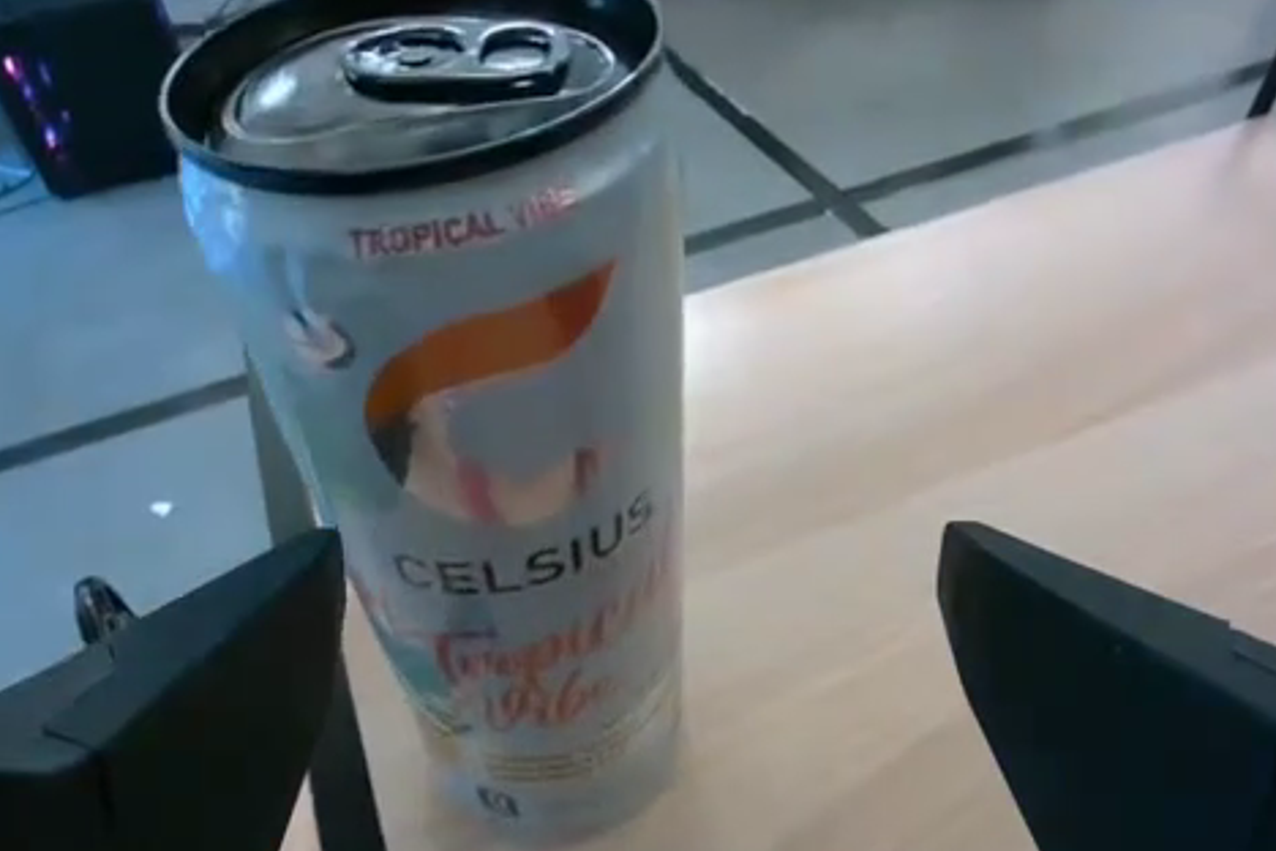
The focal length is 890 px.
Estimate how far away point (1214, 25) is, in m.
2.559
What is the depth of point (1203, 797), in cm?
6.7
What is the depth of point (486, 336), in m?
0.105
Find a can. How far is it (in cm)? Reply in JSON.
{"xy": [429, 175], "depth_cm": 9.4}
